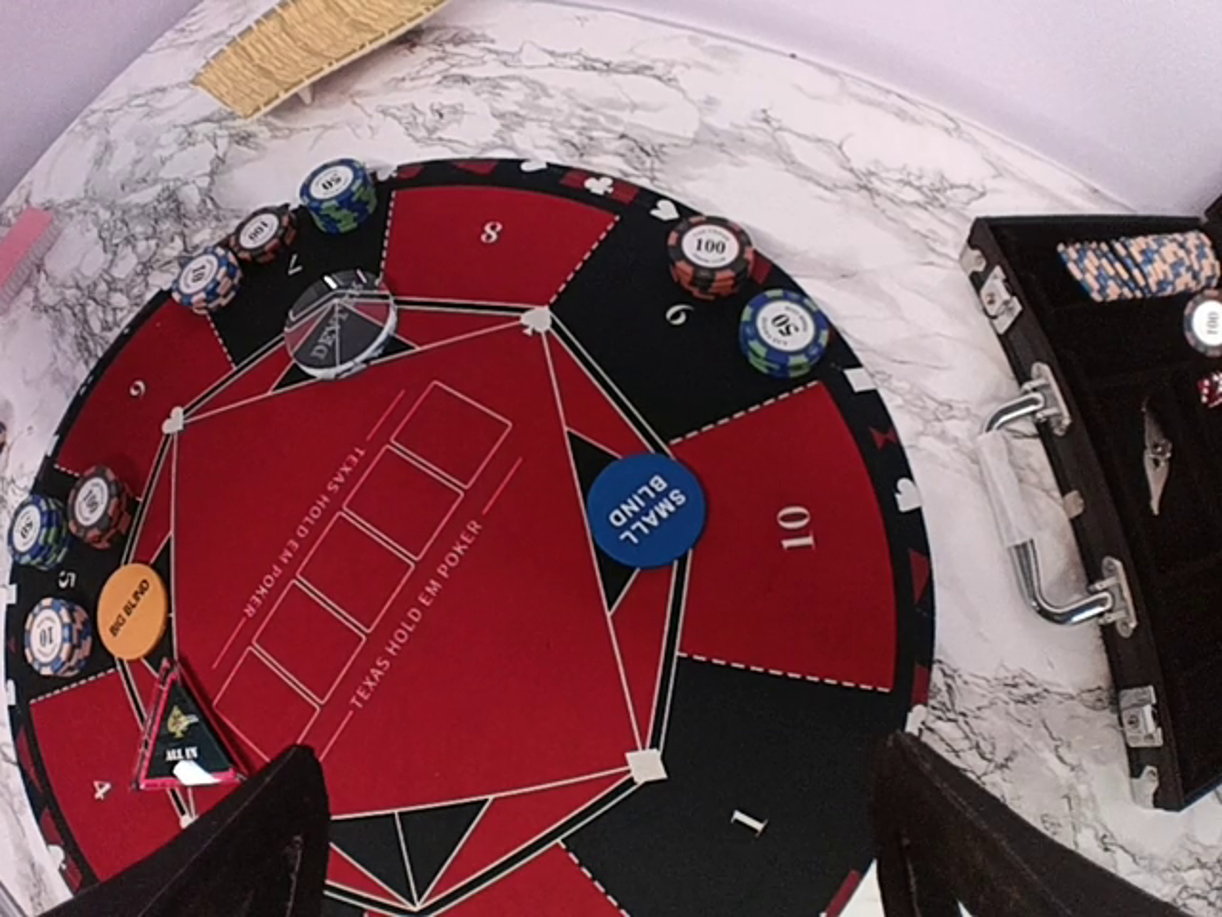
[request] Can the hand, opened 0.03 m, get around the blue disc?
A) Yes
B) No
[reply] B)
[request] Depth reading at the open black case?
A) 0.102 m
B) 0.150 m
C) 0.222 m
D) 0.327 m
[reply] C)
